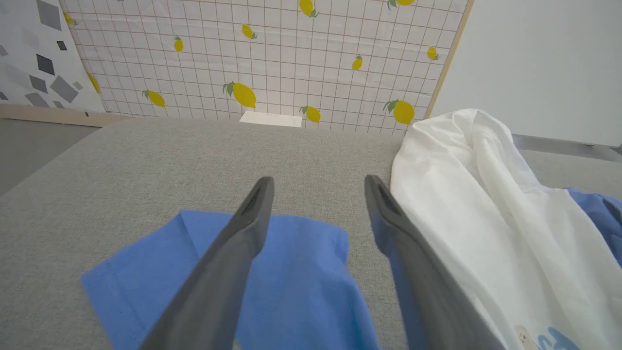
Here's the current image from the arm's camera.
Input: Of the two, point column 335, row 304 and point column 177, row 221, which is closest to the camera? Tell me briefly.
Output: That's point column 335, row 304.
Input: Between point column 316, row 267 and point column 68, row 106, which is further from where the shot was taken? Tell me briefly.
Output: Farther: point column 68, row 106
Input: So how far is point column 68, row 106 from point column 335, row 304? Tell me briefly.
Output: Approximately 132.7 centimeters.
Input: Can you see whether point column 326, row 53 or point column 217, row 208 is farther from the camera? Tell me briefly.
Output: Point column 326, row 53 is further.
